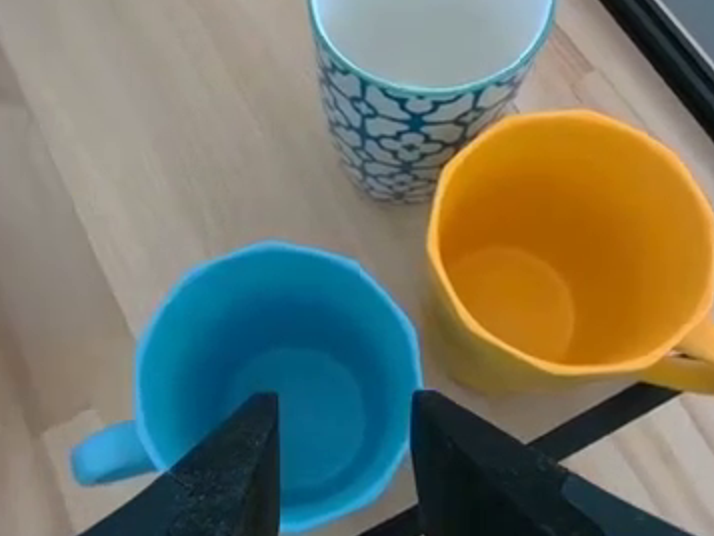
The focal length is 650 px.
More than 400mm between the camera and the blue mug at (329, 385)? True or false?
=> false
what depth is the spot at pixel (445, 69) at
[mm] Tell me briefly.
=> Around 228mm.
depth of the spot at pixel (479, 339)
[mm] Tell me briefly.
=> 202mm, roughly.
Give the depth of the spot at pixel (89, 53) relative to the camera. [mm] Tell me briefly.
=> Around 348mm.
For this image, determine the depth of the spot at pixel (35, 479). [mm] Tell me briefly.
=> Approximately 407mm.
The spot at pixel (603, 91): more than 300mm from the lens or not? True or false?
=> true
